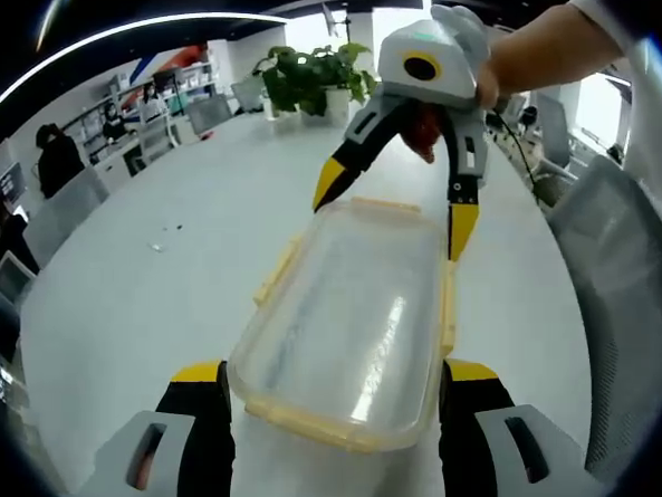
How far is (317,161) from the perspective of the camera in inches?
17.66

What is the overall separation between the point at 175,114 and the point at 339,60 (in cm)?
352.7

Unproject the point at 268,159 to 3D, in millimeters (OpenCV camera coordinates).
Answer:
(-138, -196, 484)

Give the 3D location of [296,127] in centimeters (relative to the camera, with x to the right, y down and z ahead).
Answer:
(-10.9, -37.8, 67.2)

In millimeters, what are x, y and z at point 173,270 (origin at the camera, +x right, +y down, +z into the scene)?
(-203, 28, 257)

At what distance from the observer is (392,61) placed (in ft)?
0.418

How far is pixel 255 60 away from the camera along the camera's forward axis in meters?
4.065

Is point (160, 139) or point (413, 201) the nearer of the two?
point (413, 201)

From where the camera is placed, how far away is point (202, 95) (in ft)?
12.698

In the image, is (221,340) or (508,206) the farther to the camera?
(508,206)

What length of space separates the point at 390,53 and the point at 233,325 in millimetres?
259

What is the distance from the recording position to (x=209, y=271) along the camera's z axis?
0.253 m

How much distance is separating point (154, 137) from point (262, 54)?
393.5 cm

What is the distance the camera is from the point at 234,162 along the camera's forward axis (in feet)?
1.640

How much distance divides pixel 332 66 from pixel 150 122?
7.965ft

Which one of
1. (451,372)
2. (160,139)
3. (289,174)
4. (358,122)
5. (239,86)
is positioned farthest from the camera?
(160,139)

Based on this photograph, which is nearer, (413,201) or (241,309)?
(241,309)

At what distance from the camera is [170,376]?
0.519ft

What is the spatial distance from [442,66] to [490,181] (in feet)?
1.152

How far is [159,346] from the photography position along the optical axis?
180mm

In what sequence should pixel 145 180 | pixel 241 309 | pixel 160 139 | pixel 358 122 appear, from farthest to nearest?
pixel 160 139 → pixel 145 180 → pixel 241 309 → pixel 358 122

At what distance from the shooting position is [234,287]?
0.767ft

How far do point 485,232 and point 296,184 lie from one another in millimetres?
298
